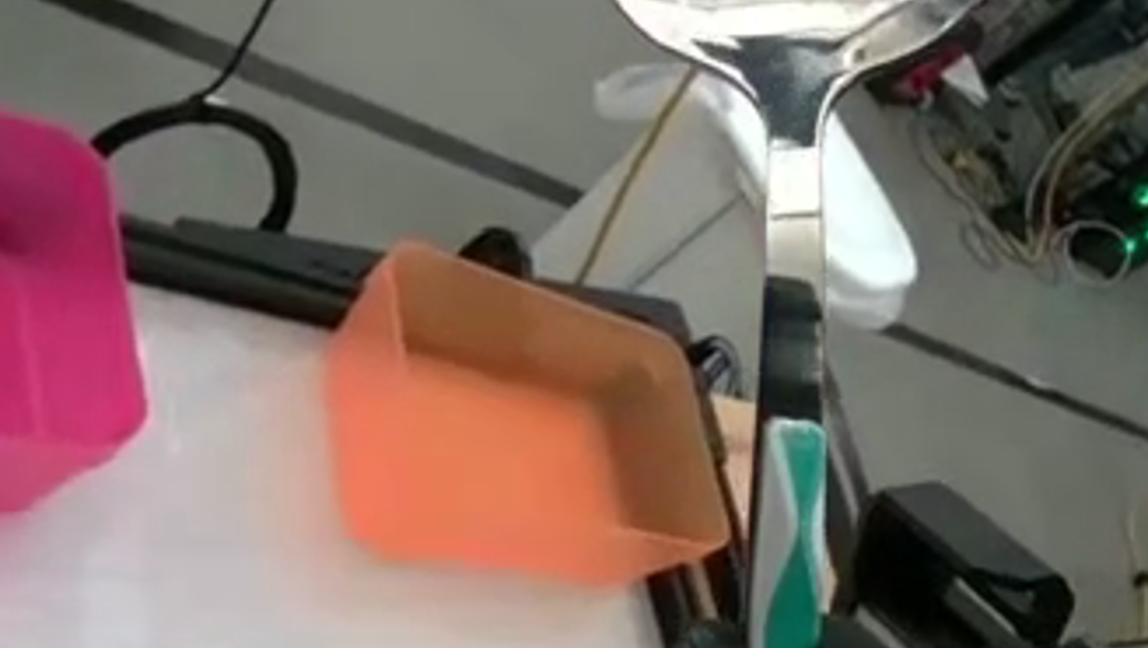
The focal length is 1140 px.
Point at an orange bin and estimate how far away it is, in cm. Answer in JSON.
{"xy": [519, 453], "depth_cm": 58.0}
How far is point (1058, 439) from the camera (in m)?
3.58
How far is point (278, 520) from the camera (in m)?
0.47
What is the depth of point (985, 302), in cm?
370.5
